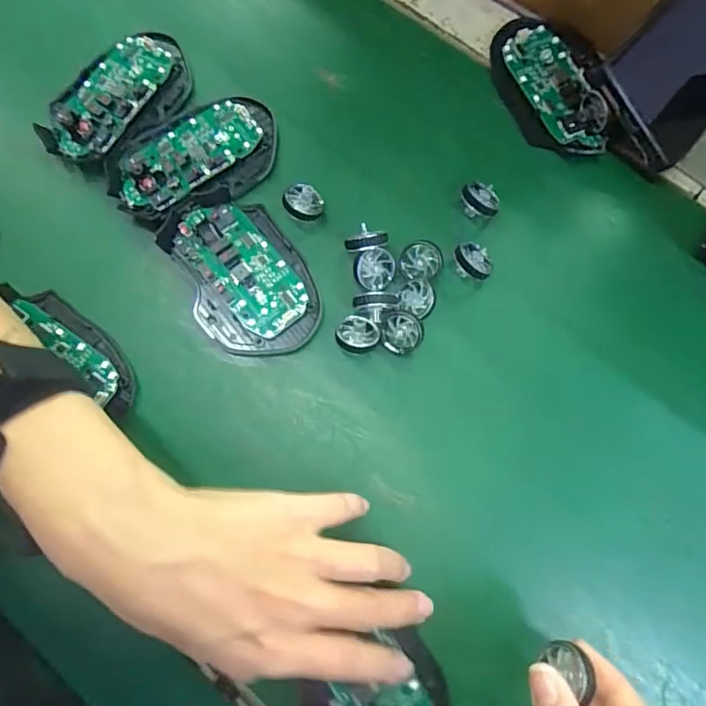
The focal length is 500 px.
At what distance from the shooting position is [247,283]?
315 millimetres

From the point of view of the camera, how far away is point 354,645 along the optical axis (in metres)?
0.233

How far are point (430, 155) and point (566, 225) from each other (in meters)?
0.103

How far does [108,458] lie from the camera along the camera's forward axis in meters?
0.213

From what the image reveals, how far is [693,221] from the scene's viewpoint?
331 millimetres

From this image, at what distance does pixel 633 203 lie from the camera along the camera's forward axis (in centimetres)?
33.2

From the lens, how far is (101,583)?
7.77 inches

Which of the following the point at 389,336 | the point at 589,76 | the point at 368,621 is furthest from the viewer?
the point at 589,76

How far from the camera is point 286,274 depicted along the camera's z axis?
1.037 feet

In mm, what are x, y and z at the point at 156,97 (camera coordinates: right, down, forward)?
(-142, -185, 363)

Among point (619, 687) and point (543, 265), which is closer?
point (619, 687)

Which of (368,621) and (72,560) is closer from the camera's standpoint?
(72,560)

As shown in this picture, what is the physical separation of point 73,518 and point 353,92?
1.050 ft

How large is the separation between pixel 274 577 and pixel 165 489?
0.060 meters

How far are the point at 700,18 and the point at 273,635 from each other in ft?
1.751

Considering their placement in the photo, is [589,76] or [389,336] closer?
[389,336]

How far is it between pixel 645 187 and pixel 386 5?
238 millimetres

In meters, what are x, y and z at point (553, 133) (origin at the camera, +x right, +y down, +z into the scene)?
(0.136, -0.149, 0.340)

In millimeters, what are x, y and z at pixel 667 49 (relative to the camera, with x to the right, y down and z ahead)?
(270, -260, 430)

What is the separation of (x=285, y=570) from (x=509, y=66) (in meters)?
0.357

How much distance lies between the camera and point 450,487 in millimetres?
353

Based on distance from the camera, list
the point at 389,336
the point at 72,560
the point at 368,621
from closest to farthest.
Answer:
1. the point at 72,560
2. the point at 368,621
3. the point at 389,336

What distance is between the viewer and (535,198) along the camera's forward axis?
33.5 cm
